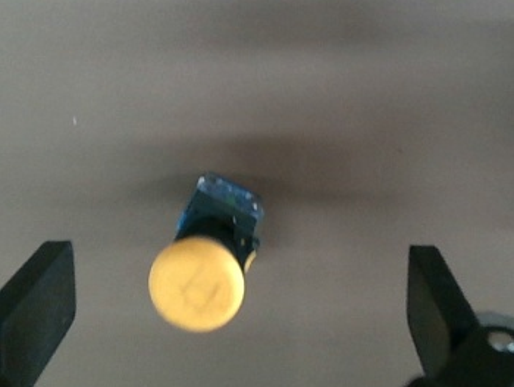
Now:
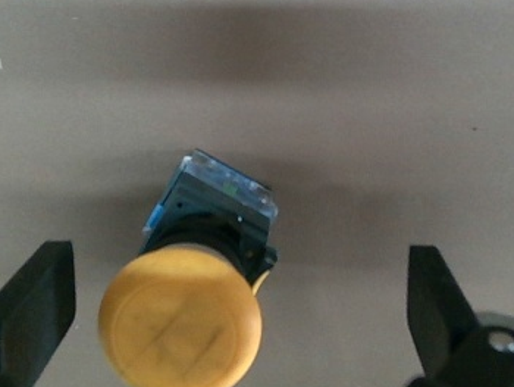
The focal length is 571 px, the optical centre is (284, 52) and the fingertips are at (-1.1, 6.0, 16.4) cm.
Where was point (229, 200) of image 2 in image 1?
[229, 208]
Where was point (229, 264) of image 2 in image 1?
[226, 249]
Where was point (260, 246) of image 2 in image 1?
[249, 236]
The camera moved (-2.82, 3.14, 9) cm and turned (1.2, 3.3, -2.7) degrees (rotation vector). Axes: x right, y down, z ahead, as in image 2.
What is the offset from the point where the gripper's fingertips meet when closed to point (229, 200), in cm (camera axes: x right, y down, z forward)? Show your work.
Same point in image 1: (229, 208)
Lens distortion: small
Without the rotation = (229, 208) rotated by (-1.2, -3.3, 2.7) degrees = (187, 219)
Shift in x = 187 - 229 = -42 px
Pixels from centre = 187 - 284 = -97 px
Depth = (focal length × move right - pixels from centre × move ahead) / shift = (571 × (-2.82) - (-97) × 9) / (-42) = (-1610.22 - (-873)) / (-42) = -737.22 / (-42) = 17.6 cm
Right of the camera = (x - centre x) × depth / focal length = (229 - 284) × 17.6 / 571 = -1.7 cm
Down from the camera = (y - centre y) × depth / focal length = (200 - 52) × 17.6 / 571 = 4.6 cm
Offset = (right, down, depth) - fingertips = (-1.7, 4.6, 17.6) - (-1.1, 6.0, 16.4) = (-0.6, -1.4, 1.2) cm
Between the fingers? maybe
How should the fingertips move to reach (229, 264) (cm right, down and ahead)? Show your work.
Same point in image 1: (226, 249)
Lens distortion: small
Without the rotation = (226, 249) rotated by (-1.2, -3.3, 2.7) degrees = (182, 260)
Shift in x = 182 - 229 = -47 px
Pixels from centre = 182 - 284 = -102 px
Depth = (focal length × move right - pixels from centre × move ahead) / shift = (571 × (-2.82) - (-102) × 9) / (-47) = (-1610.22 - (-918)) / (-47) = -692.22 / (-47) = 14.7 cm
Right of the camera = (x - centre x) × depth / focal length = (229 - 284) × 14.7 / 571 = -1.4 cm
Down from the camera = (y - centre y) × depth / focal length = (264 - 52) × 14.7 / 571 = 5.5 cm
Offset = (right, down, depth) - fingertips = (-1.4, 5.5, 14.7) - (-1.1, 6.0, 16.4) = (-0.3, -0.5, -1.7) cm
Between the fingers? yes
